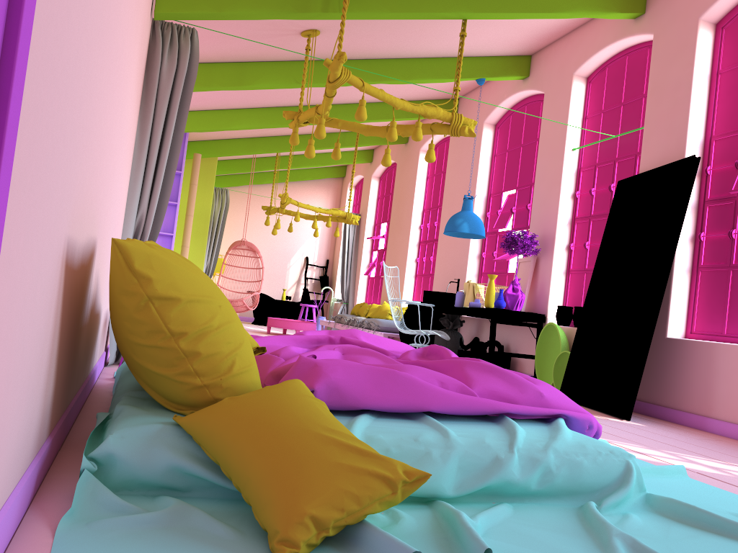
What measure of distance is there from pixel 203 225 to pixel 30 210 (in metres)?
10.8

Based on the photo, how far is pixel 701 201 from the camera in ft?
18.3

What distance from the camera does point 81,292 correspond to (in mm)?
2487

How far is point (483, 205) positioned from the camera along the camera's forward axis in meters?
9.24

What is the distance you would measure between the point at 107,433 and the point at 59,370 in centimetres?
29

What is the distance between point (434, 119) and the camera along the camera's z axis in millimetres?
10947

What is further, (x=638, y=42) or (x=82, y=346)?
(x=638, y=42)

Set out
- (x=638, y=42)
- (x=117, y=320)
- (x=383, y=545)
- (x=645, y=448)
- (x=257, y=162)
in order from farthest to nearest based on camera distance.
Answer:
(x=257, y=162) > (x=638, y=42) > (x=645, y=448) > (x=117, y=320) > (x=383, y=545)

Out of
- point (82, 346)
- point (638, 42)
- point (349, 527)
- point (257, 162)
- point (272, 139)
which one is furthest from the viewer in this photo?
point (257, 162)

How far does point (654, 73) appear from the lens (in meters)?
6.06

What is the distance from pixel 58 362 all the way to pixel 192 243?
9.93m

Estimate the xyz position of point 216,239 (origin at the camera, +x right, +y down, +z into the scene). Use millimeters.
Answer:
(-3128, -913, 13117)

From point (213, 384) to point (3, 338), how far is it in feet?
3.12

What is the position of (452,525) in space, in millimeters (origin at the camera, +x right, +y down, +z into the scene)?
(247, 719, 1896)

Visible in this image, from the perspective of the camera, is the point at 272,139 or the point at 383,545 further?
the point at 272,139

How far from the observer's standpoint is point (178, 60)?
5164 millimetres

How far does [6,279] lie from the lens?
1.14 meters

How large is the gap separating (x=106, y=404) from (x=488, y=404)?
6.33ft

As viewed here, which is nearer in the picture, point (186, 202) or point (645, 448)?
point (645, 448)

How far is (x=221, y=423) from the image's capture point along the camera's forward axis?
189 cm

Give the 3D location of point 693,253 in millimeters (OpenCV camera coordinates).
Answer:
(2846, -264, 5602)

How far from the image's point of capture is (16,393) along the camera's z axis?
1388 millimetres

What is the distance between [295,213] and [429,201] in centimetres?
247
